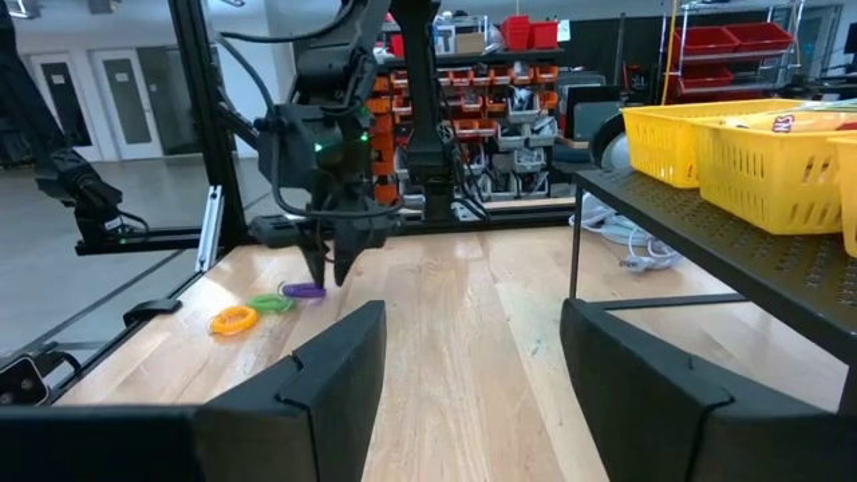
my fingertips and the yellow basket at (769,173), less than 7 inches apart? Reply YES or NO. NO
